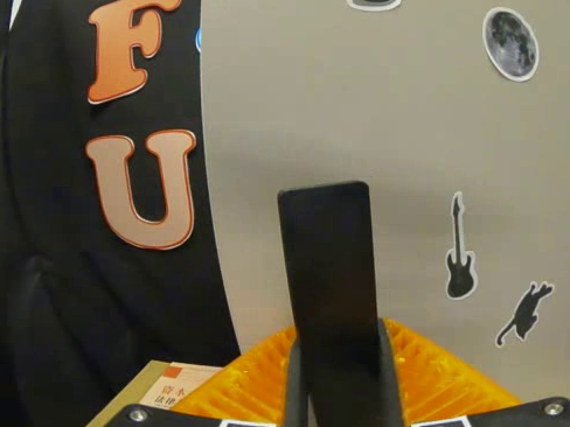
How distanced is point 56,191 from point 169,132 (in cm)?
37.0

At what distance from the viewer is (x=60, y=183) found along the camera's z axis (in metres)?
0.83

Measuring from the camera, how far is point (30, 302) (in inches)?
34.18

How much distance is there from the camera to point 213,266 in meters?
0.80

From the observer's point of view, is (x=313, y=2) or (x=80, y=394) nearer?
(x=313, y=2)

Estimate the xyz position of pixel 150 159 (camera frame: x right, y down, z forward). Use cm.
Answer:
(-29.1, -12.4, 77.9)

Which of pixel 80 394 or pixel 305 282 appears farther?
pixel 80 394

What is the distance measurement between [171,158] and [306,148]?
680 mm

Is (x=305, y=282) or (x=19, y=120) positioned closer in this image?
(x=305, y=282)

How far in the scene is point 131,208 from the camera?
0.81m

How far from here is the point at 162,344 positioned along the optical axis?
2.865 feet

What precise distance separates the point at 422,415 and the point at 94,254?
920 mm

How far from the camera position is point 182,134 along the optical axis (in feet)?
2.48

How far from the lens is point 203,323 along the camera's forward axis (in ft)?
2.75

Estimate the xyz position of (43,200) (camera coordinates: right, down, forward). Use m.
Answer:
(-0.626, -0.015, 0.851)

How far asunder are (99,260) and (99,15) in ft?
2.21

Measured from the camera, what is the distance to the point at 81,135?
2.629 ft
